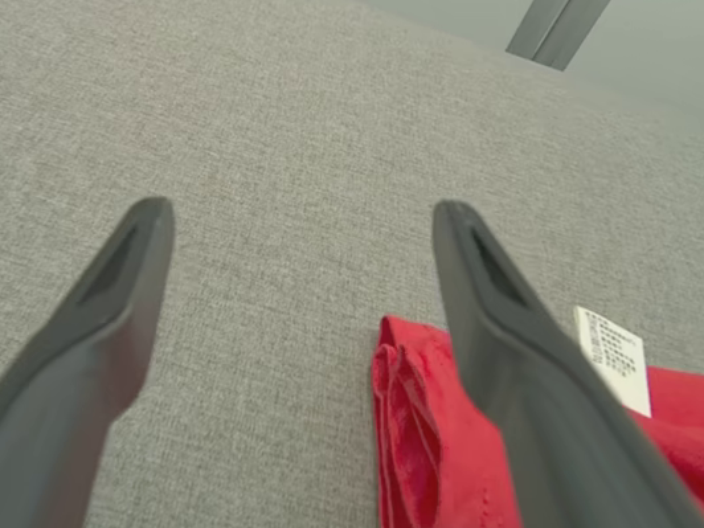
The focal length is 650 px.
[request] Pixel <35, 33> further away than pixel <216, 360>? Write 1 for yes and 0 for no.
[reply] 1
[request] How far is pixel <334, 163> from where the picture was taken?
[reply] Pixel <334, 163> sits about 0.276 m away.
[request] Range to pixel <596, 213>?
[reply] Roughly 0.315 m from the viewpoint.
[request] Pixel <181, 61> or pixel <306, 367>: which one is farther away from the camera?
[reply] Pixel <181, 61> sits farther back.
[request] Find the distance between pixel <596, 213> and pixel <35, 33>.
[reply] I'd say 0.275 m.
[request] Estimate the camera's range to pixel <166, 109>.
[reply] Its depth is about 0.265 m.
[request] I want to know how far pixel <306, 367> is from pixel <166, 109>.
[reply] I'd say 0.131 m.
